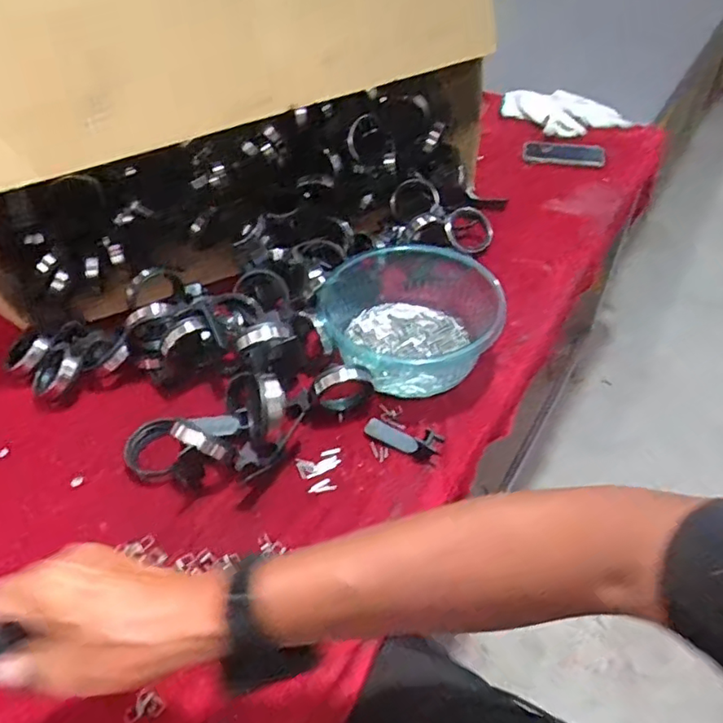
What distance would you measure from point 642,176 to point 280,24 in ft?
2.733

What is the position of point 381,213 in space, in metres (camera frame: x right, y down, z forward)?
(0.033, -0.245, 0.953)

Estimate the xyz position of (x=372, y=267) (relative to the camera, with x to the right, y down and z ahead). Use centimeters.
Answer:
(1.6, -13.3, 81.4)

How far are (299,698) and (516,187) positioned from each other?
47.87 inches

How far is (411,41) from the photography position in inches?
32.64

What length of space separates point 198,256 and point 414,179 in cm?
37.1

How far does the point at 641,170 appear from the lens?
1134mm

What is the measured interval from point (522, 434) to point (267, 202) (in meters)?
1.055

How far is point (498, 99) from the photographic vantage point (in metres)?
1.499

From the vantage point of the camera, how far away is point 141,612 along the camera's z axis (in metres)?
0.322

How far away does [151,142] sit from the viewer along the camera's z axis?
2.018 feet

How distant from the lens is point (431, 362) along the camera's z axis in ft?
2.209

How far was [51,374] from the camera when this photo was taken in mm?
706

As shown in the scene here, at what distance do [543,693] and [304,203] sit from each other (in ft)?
3.533

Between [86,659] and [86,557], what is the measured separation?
0.207ft

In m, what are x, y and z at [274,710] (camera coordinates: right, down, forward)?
(-0.069, 0.279, 0.460)

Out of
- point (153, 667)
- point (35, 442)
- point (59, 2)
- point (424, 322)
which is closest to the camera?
point (153, 667)

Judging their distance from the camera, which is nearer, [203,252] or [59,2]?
[59,2]

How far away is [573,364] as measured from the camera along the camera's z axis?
2.039 m

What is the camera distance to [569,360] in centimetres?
203.9

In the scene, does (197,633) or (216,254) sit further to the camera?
(216,254)

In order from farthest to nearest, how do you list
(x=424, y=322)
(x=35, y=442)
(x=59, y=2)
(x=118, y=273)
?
1. (x=118, y=273)
2. (x=424, y=322)
3. (x=35, y=442)
4. (x=59, y=2)

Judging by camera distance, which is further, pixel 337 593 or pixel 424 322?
pixel 424 322
